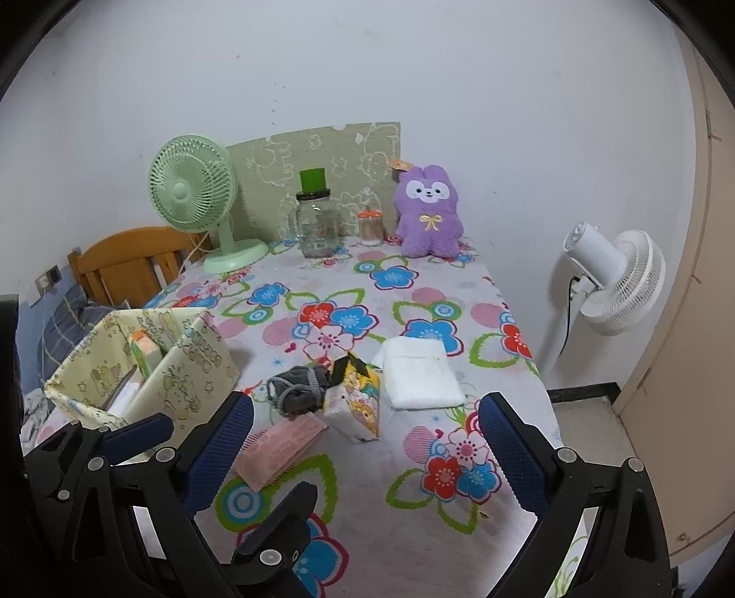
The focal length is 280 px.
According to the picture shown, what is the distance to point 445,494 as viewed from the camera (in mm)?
182

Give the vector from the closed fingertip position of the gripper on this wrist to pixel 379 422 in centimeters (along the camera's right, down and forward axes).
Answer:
(1.2, 6.2, 11.7)

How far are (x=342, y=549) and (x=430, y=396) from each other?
152 millimetres

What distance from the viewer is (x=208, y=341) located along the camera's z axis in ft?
0.81

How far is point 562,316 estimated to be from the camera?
745 millimetres

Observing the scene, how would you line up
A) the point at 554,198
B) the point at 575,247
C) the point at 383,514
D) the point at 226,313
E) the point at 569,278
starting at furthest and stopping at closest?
1. the point at 569,278
2. the point at 554,198
3. the point at 575,247
4. the point at 226,313
5. the point at 383,514

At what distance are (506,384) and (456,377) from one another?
2.24 inches

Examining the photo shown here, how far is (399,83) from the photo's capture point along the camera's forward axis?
0.47 metres

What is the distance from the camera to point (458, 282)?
456mm

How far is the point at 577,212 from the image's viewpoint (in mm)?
565

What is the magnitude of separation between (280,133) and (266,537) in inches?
28.62

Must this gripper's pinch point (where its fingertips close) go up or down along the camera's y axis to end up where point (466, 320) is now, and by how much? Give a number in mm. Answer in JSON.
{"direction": "up", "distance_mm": 29}

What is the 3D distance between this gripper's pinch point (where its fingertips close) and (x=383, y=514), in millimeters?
121

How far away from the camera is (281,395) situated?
228 millimetres

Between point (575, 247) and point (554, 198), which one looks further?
point (554, 198)

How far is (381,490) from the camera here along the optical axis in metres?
0.19

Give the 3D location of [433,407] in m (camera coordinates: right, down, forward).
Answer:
(0.065, 0.088, 0.254)

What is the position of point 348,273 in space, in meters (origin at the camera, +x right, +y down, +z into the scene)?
(-0.030, -0.076, 0.510)

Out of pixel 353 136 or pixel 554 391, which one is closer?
pixel 353 136

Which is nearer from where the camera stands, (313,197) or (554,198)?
(313,197)

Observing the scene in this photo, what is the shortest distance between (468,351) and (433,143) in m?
0.49

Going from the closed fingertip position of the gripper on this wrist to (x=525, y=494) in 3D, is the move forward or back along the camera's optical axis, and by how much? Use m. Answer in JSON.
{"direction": "back", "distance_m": 0.065}

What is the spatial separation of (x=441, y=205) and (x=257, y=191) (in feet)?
1.51

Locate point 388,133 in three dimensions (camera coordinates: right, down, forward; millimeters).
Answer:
(53, -410, 543)

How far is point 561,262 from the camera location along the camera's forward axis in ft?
2.14

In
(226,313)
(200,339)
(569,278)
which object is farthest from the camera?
(569,278)

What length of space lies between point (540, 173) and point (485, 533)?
72.6cm
